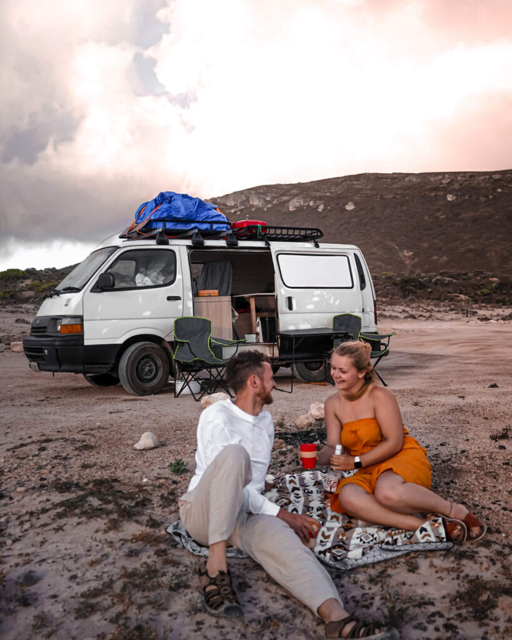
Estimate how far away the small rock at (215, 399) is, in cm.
584.8
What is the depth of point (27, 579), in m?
2.377
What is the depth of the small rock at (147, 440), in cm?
438.3
